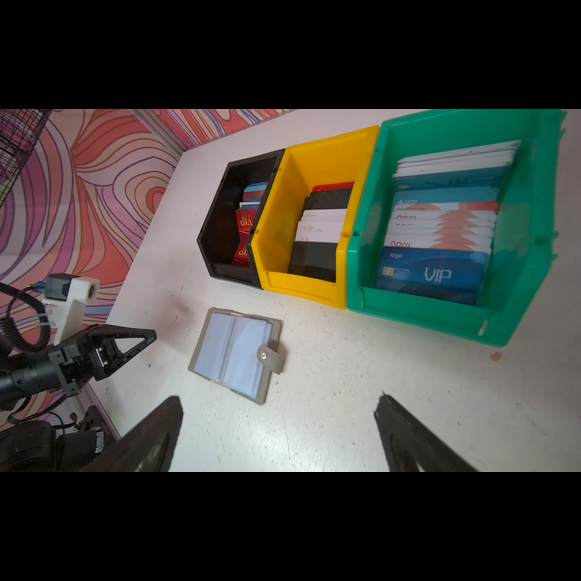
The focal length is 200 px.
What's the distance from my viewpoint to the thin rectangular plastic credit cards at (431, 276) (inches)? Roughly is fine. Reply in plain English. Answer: 8in from the camera.
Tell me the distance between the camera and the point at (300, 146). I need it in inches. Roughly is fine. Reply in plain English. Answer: 11in.
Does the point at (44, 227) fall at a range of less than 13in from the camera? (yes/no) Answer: no
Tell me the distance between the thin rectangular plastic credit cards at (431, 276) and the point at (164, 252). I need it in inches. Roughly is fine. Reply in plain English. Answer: It comes to 23in.
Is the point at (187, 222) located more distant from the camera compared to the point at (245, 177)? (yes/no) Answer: yes
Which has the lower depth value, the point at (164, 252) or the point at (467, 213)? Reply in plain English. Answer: The point at (467, 213) is nearer.
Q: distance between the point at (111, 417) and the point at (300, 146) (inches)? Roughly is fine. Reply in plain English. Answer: About 24in.
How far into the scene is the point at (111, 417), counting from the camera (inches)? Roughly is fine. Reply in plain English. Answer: Close to 16in.
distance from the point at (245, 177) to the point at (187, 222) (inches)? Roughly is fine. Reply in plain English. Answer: Approximately 10in.
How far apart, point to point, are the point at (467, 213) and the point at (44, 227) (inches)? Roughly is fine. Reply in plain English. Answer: That's roughly 34in.
